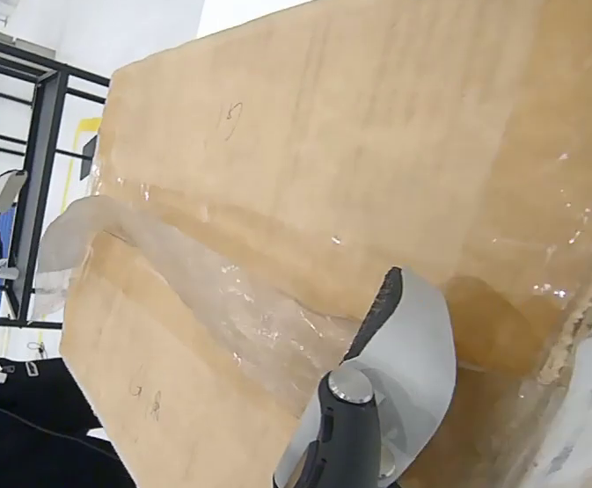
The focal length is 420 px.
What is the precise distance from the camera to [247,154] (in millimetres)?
181

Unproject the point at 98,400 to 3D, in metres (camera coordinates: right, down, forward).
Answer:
(-0.129, 0.105, 0.250)

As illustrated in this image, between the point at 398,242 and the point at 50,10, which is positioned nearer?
the point at 398,242

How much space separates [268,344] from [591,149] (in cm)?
10.3

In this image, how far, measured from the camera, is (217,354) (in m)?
0.182

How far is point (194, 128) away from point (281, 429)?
0.482 ft

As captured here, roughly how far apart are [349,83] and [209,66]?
92 millimetres

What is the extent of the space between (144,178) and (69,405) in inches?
27.35

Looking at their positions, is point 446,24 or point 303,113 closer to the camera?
point 446,24

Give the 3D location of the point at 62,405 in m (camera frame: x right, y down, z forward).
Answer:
(-0.450, 0.320, 0.717)

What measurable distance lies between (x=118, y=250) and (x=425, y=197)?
20.8cm

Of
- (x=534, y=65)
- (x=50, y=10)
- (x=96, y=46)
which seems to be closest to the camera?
(x=534, y=65)

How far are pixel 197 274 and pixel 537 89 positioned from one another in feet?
0.438

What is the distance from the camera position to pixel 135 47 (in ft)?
7.965

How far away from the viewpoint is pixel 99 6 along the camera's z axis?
2977 millimetres

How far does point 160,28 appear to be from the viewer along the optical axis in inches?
87.03

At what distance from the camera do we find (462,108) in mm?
122

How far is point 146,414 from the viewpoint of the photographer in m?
0.211

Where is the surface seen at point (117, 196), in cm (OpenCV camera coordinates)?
(-12.1, -3.1, 26.9)

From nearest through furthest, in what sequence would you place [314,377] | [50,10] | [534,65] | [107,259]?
[534,65] → [314,377] → [107,259] → [50,10]

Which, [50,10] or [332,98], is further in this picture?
[50,10]

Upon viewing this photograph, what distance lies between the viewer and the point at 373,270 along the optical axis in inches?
5.27

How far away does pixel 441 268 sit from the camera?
0.120m
